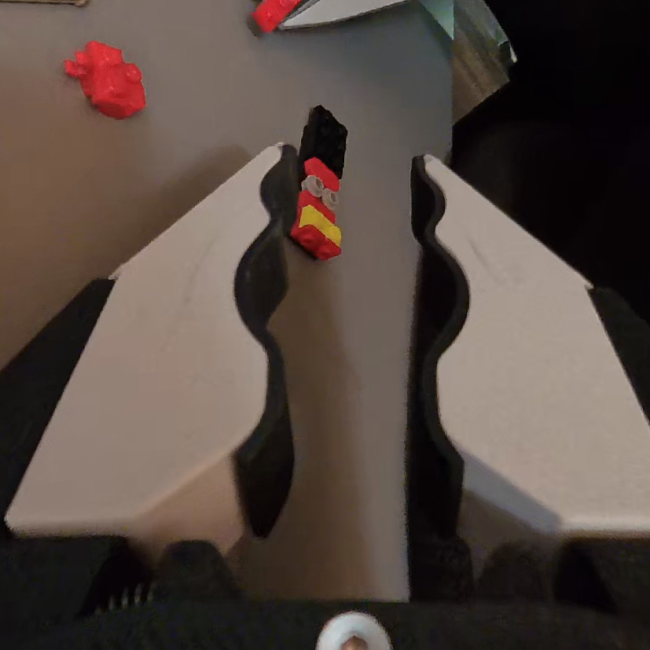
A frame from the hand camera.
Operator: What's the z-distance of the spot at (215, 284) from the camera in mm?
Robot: 96 mm
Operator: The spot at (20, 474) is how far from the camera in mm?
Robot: 74 mm
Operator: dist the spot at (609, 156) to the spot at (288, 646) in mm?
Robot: 325 mm
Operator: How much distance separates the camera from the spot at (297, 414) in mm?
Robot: 184 mm
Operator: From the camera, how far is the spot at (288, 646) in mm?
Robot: 56 mm
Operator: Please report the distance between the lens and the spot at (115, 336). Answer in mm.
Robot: 88 mm
